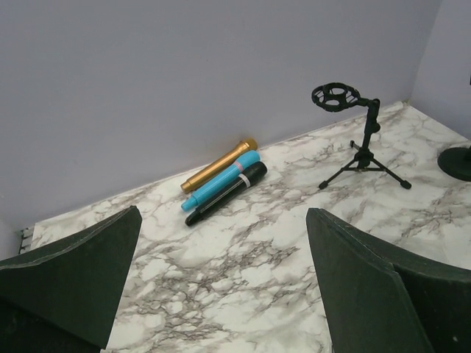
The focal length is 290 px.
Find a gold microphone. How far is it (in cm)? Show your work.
Position in the image: (246, 145)
Opposite edges: (182, 189), (255, 140)
Size in pixels = sqrt((255 - 182)^2 + (189 - 140)^2) = 88 px
True size ≈ 23.2 cm
Depth = focal length * true size / size in pixels = 290 * 23.2 / 88 = 76.5 cm
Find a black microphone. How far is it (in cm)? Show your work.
Position in the image: (254, 173)
Opposite edges: (188, 225), (264, 165)
Size in pixels = sqrt((264 - 188)^2 + (225 - 165)^2) = 97 px
True size ≈ 22.9 cm
Depth = focal length * true size / size in pixels = 290 * 22.9 / 97 = 68.5 cm
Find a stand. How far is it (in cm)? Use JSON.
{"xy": [335, 97], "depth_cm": 61.2}
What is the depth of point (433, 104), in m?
0.849
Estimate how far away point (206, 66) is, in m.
0.625
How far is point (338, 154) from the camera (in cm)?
75.8
